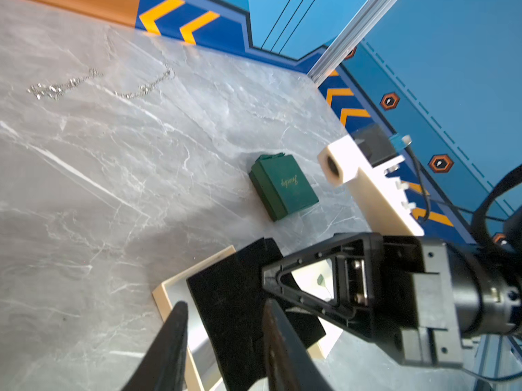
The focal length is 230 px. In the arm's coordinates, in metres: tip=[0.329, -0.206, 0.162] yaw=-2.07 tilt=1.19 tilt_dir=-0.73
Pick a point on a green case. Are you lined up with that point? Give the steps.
Green case: at (284, 189)
Where the gripper would land, going straight down: (143, 342)
Offset right in the picture ~ 0.154 m
Offset up in the picture ~ 0.176 m
Picture right, in the arm's axes = (cos(yaw), sin(yaw)) = (cos(-2.07), sin(-2.07)) = (-0.479, -0.878)
Picture up, in the arm's axes = (-sin(yaw), cos(yaw)) = (0.878, -0.479)
Move = offset right * picture right + offset up * picture up = 0.154 * (-0.479, -0.878) + 0.176 * (0.878, -0.479) = (0.081, -0.220) m
Goal = tip + move = (0.329, -0.206) + (0.081, -0.220) = (0.410, -0.426) m
Distance to move = sqrt(0.081**2 + (-0.220)**2) = 0.234 m
Lined up (within 0.02 m)? 0.234 >= 0.02, so no
